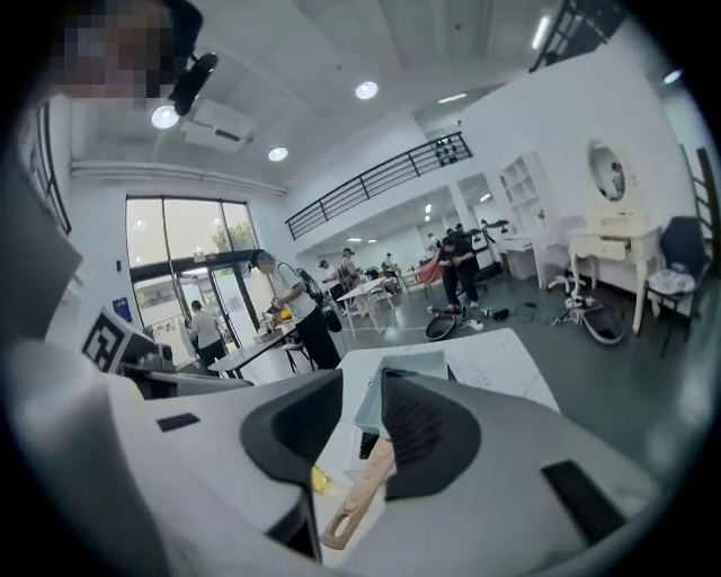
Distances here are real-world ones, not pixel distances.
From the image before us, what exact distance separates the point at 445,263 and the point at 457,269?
21.9 centimetres

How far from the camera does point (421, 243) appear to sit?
16.907ft

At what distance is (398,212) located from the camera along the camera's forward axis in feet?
15.020

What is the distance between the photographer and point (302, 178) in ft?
16.397

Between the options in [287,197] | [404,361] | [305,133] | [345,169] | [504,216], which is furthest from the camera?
[287,197]

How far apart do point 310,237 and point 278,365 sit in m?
4.040

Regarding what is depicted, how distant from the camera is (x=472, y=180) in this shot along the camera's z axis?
332.1 centimetres

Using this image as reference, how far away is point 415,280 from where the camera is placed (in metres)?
4.534

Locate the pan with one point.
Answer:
(359, 495)

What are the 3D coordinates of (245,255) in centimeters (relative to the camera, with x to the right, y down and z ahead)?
(-339.8, -85.8, 436.0)

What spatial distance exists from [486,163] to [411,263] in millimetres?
3318

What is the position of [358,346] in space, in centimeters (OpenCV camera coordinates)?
(-4.2, 94.9, 251.3)

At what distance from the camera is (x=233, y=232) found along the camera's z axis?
4.153 metres

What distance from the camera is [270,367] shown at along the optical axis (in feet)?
8.944

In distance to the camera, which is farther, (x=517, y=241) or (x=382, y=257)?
(x=382, y=257)

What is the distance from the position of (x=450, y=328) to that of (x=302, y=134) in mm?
5462

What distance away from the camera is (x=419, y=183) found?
12.461ft

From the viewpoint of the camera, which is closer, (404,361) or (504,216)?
(404,361)
